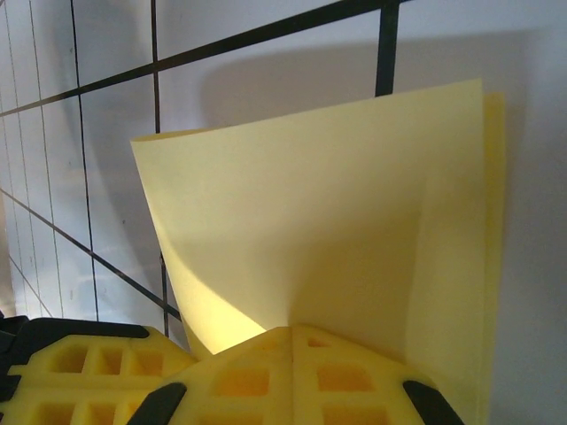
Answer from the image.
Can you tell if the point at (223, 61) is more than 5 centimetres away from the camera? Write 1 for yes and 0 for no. 1
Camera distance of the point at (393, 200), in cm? 6.6 centimetres, roughly.
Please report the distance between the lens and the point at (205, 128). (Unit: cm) Looks like 11.6 centimetres.
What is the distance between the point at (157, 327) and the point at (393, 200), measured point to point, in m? Around 0.138 metres.
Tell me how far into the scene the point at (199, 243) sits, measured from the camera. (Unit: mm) The depth is 107 millimetres.
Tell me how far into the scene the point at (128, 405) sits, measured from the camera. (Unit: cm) 10.2 centimetres.
